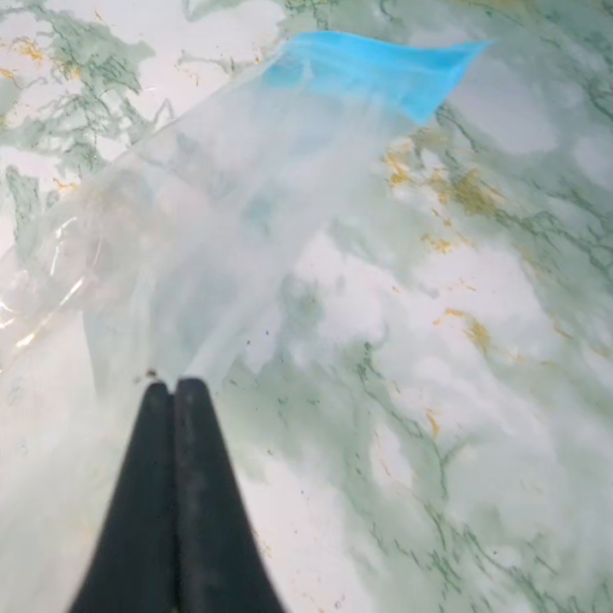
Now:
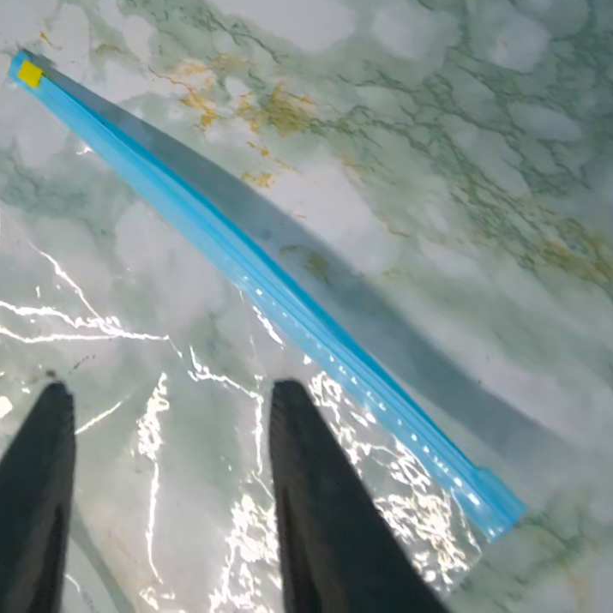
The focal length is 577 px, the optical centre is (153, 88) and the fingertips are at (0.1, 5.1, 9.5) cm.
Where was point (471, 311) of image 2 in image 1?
out of view
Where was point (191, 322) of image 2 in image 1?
[347, 344]
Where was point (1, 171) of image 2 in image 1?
[194, 160]
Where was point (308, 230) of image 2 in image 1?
[475, 302]
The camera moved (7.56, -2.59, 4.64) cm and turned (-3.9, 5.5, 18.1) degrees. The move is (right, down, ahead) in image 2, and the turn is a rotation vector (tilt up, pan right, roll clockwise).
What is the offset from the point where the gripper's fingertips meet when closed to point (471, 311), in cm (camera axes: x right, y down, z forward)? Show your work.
In image 1: out of view, so can't triangulate
Estimated depth: about 20.5 cm
Right of the camera: about 11.3 cm
Down from the camera: about 7.4 cm
From the fingertips = (right, down, depth) - fingertips = (11.3, 7.4, 20.5) - (0.1, 5.1, 9.5) = (11.2, 2.3, 11.0) cm
Between the fingers? no
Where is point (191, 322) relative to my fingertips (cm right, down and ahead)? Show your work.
In image 1: (347, 344)
Lens distortion: small
With the camera's turn undone = (347, 344) rotated by (3.9, -5.5, -18.1) degrees = (344, 232)
Shift in x = 344 - 191 = 153 px
Pixels from centre = 344 - 153 = 191 px
Depth = (focal length * move right - pixels from centre * move ahead) / shift = (577 * 7.56 - 191 * 4.64) / 153 = (4362.12 - 886.24) / 153 = 3475.88 / 153 = 22.7 cm
Right of the camera: about 1.5 cm
Down from the camera: about 8.6 cm
From the fingertips = (right, down, depth) - fingertips = (1.5, 8.6, 22.7) - (0.1, 5.1, 9.5) = (1.4, 3.5, 13.2) cm
Between the fingers? no
